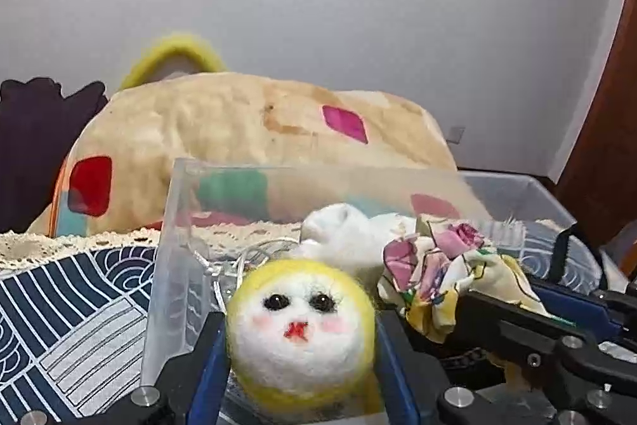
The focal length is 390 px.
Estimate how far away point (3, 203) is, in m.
0.457
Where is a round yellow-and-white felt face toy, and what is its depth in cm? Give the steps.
Location: (297, 319)
Opposite edges: (227, 339), (374, 333)
Apparent size = √((374 − 227)² + (339 − 333)²) = 147 px
True size ≈ 4.1 cm
Distance = focal length × true size ÷ apparent size = 390 × 4.1 ÷ 147 = 10.9 cm
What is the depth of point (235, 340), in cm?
10.2
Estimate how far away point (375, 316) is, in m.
0.113
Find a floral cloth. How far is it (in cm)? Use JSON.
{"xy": [446, 259], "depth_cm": 13.4}
